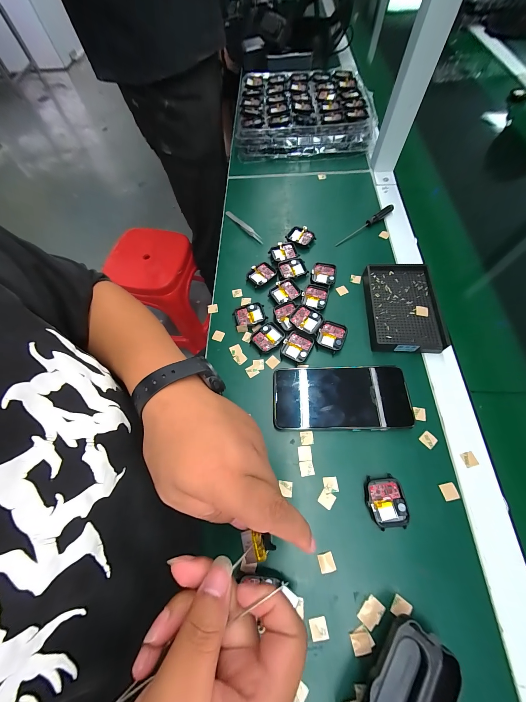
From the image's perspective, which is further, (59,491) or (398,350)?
(398,350)

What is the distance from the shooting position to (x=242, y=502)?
15.6cm

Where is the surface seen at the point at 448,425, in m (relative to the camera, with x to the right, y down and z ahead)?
(0.223, 0.089, 0.293)

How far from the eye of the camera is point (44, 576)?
140mm

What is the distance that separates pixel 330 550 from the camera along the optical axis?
9.79 inches

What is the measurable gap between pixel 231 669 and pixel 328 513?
0.16 metres

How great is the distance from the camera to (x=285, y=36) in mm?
689

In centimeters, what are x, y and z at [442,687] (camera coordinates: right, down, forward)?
(14.5, 27.2, 19.8)

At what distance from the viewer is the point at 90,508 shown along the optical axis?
169 mm

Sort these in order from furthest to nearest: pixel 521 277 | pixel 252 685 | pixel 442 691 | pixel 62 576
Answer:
pixel 521 277
pixel 442 691
pixel 62 576
pixel 252 685

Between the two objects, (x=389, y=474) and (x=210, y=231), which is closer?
(x=389, y=474)

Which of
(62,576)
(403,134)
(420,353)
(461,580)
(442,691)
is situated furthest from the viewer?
(403,134)

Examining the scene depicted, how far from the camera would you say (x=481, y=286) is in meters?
0.78

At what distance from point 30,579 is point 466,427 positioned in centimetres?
40.4

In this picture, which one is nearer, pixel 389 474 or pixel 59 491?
pixel 59 491

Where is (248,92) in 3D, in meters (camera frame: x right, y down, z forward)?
(-0.034, -0.616, 0.583)

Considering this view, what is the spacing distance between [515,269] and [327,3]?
1.00m

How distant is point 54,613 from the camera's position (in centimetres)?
14.7

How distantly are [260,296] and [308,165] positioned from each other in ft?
1.21

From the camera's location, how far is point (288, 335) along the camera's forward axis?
345 mm

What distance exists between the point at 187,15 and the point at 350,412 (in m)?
0.84

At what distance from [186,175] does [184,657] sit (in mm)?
817

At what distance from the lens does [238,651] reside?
5.62 inches
